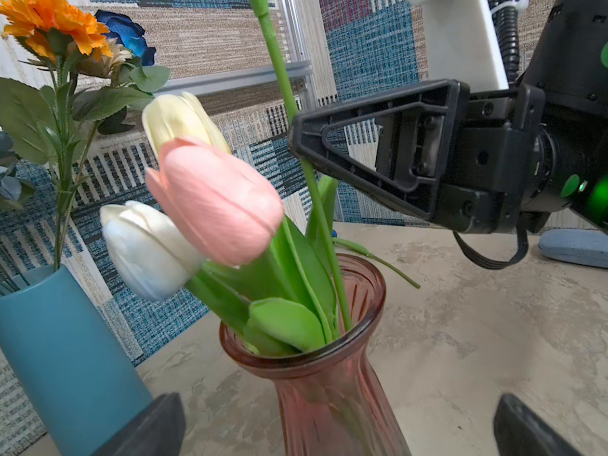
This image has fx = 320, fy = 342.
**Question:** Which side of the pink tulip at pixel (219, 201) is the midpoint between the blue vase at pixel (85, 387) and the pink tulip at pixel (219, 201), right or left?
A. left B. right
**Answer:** A

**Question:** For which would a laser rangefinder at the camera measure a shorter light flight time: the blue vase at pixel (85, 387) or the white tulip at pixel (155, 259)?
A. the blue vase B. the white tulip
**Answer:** B

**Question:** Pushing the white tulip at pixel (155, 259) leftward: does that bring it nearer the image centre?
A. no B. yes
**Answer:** A

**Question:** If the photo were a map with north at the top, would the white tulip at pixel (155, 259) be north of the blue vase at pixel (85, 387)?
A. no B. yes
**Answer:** B

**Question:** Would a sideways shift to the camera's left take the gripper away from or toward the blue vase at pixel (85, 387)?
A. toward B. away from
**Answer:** A

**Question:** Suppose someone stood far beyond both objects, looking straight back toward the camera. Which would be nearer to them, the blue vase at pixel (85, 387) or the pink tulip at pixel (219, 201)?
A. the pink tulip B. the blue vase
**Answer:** B

